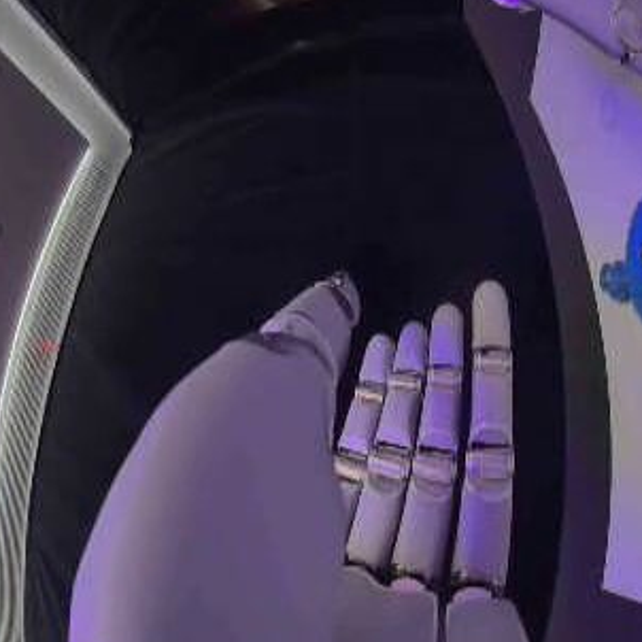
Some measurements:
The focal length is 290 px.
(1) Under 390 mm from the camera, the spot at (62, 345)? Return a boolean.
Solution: false
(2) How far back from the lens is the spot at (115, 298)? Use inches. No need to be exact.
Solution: 35 in
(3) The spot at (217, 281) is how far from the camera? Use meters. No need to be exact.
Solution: 0.72 m
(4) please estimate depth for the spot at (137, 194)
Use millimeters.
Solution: 1094 mm
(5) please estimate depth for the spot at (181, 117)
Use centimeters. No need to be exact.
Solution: 120 cm
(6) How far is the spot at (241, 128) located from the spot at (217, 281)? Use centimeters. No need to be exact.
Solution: 52 cm
